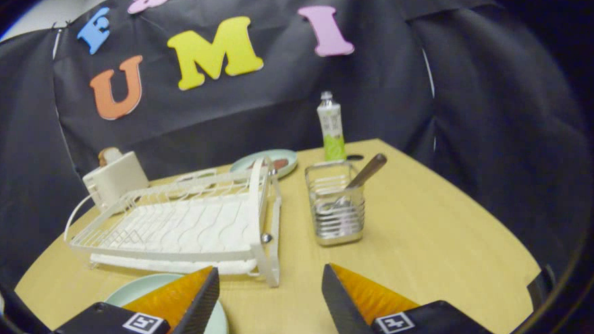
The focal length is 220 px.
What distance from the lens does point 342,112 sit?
32.48 inches

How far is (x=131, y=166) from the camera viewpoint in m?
0.573

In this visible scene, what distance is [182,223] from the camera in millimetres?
388

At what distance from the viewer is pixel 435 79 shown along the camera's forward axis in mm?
729

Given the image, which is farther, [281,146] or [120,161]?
[281,146]

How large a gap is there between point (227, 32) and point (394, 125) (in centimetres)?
80.5

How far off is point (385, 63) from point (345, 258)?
863mm

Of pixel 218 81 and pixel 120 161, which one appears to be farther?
pixel 218 81

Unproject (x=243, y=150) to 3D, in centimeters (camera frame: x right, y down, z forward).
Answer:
(-21.0, -7.5, 84.0)

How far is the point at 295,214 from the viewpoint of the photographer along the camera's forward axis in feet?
1.249

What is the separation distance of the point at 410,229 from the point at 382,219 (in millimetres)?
52

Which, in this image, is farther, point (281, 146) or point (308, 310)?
point (281, 146)

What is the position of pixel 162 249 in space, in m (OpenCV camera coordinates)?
(-0.239, 0.167, 0.308)

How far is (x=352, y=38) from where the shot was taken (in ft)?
2.323

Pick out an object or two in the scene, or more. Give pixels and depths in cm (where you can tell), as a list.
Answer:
- spoon (367, 171): 23.3 cm
- small green-and-white bottle (331, 127): 53.8 cm
- cream box-like container (115, 179): 47.7 cm
- metal mesh basket (335, 213)
- white wire dish rack (185, 223)

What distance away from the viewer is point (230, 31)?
65.9cm

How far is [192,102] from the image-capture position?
74.5 cm

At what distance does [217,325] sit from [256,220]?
142 millimetres
